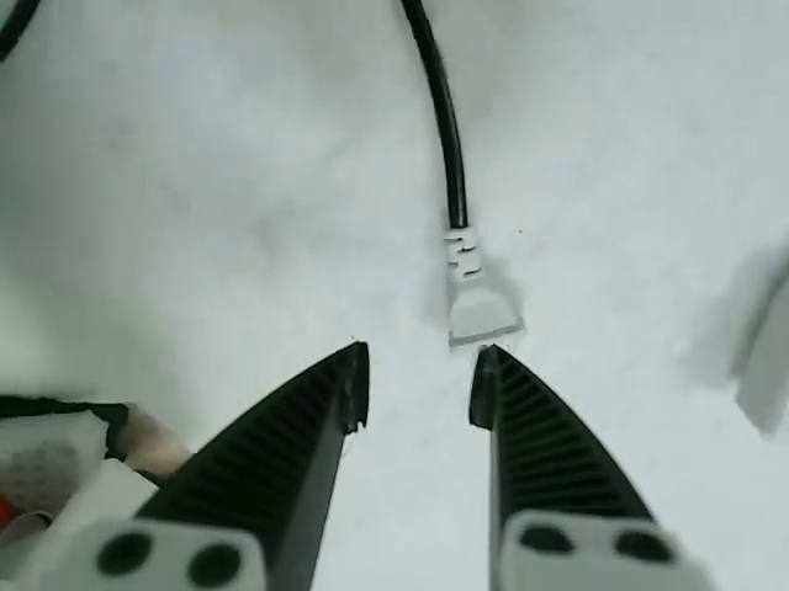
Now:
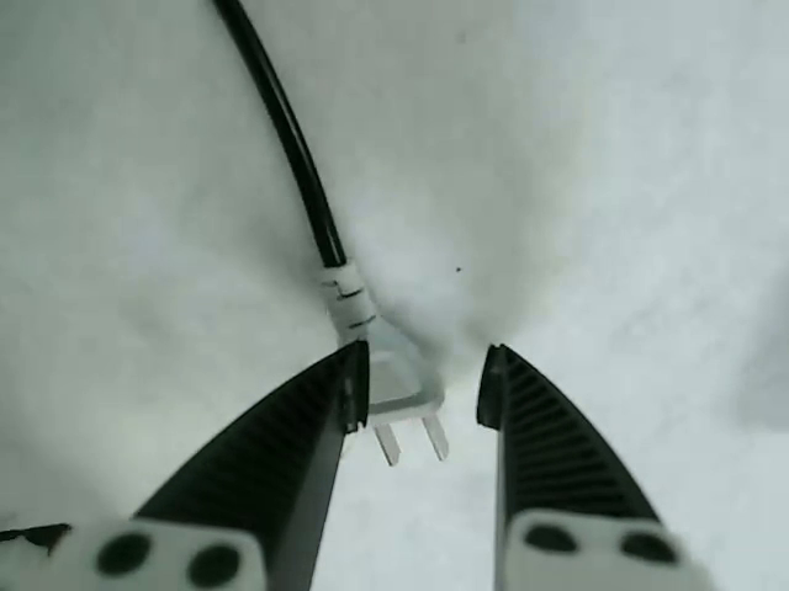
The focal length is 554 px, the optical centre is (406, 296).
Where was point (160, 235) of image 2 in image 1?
[301, 177]
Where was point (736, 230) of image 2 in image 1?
[706, 235]
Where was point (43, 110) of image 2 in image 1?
[241, 70]
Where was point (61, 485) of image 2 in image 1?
[150, 370]
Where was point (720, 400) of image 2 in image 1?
[675, 358]
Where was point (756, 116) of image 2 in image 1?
[731, 159]
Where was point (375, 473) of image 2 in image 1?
[412, 387]
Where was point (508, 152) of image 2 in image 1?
[566, 156]
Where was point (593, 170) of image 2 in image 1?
[620, 178]
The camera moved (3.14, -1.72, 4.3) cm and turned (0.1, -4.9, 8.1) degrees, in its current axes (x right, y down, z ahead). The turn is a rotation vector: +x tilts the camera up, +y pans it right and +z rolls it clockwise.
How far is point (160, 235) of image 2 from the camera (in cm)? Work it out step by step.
Match in image 1: (301, 177)
Lens distortion: small
Without the rotation = (301, 177) rotated by (-0.1, 4.9, -8.1) degrees = (334, 192)
Parallax in x = 334 - 160 = 174 px
Pixels from centre = 334 - 406 = -72 px
Depth = (focal length · move right - pixels from centre · move ahead) / parallax = (554 · 3.14 - (-72) · 4.3) / 174 = (1739.56 - (-309.6)) / 174 = 2049.16 / 174 = 11.8 cm
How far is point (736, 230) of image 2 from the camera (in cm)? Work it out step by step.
Match in image 1: (706, 235)
Lens distortion: small
Without the rotation = (706, 235) rotated by (-0.1, 4.9, -8.1) degrees = (758, 186)
Parallax in y = 186 - 230 = -44 px
Pixels from centre = 186 - 296 = -110 px
Depth = (focal length · move down - pixels from centre · move ahead) / parallax = (554 · (-1.72) - (-110) · 4.3) / (-44) = (-952.88 - (-473)) / (-44) = -479.88 / (-44) = 10.9 cm
